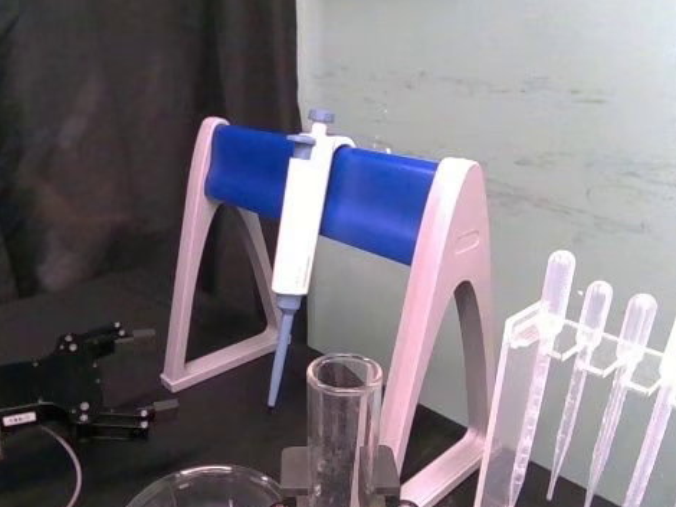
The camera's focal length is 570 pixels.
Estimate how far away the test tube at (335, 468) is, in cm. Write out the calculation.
Physical span ≈ 1.6 cm
Edges: (309, 468), (373, 468)
Span in the image = 373 - 309 = 64 px
Depth = focal length * physical span / span in the image = 570 * 1.6 / 64 = 14.2 cm
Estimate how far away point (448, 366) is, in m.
0.926
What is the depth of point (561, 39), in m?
0.642
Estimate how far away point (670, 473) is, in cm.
70.8
